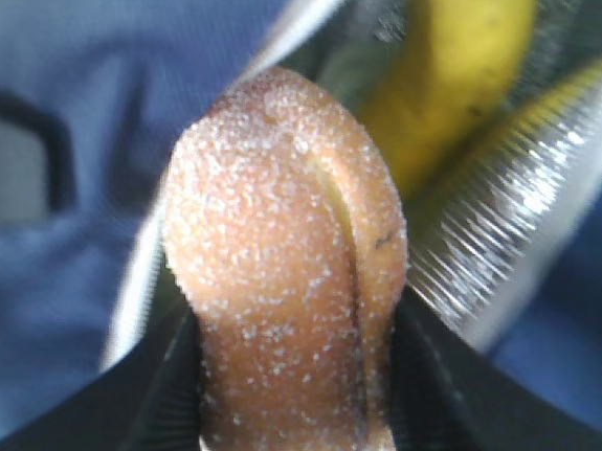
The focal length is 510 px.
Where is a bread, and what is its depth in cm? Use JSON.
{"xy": [285, 286], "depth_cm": 9.5}
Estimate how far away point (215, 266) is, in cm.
9.6
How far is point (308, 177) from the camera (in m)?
0.102
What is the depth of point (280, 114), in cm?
11.0
